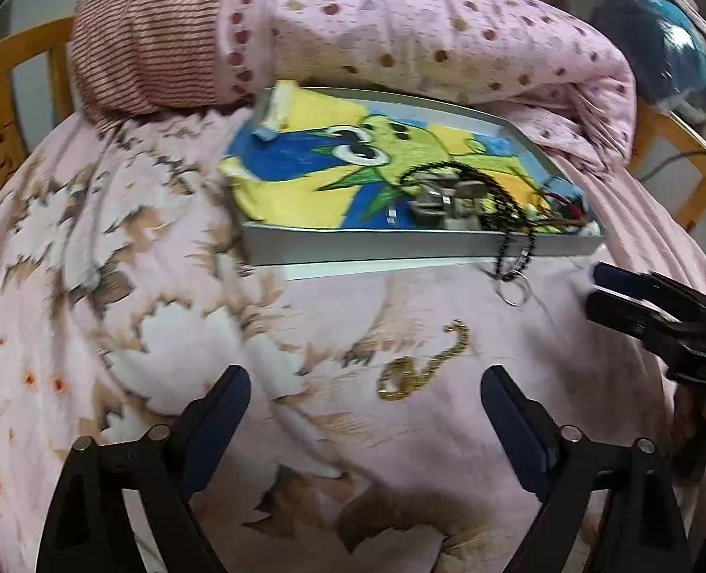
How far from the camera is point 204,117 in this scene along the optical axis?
303 millimetres

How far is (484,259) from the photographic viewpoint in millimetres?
219

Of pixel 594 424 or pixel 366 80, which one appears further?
pixel 366 80

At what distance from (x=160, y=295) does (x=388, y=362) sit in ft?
0.445

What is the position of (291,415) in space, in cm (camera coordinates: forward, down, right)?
(12.8, 5.8, -2.8)

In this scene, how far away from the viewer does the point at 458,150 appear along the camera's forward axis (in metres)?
0.326

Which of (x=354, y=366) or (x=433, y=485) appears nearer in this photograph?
(x=433, y=485)

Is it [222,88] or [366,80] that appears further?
[366,80]

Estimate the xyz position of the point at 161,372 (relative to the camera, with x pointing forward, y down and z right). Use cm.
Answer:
(12.9, 4.4, -9.8)

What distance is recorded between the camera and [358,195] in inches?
9.44

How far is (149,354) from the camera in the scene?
0.134 m

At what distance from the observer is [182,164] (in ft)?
0.799

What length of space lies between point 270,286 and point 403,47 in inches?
11.53

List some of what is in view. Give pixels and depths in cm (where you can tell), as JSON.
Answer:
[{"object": "rolled pink dotted duvet", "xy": [436, 34], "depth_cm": 24.6}, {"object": "grey tray", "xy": [361, 247], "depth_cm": 18.4}, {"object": "checked pillow", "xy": [147, 49]}, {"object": "gold chain", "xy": [412, 382]}, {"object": "black bead string", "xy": [514, 248]}]

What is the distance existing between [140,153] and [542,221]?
1.317ft

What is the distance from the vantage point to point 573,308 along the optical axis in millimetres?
199

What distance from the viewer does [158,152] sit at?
9.89 inches

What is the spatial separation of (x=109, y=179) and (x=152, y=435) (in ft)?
0.859
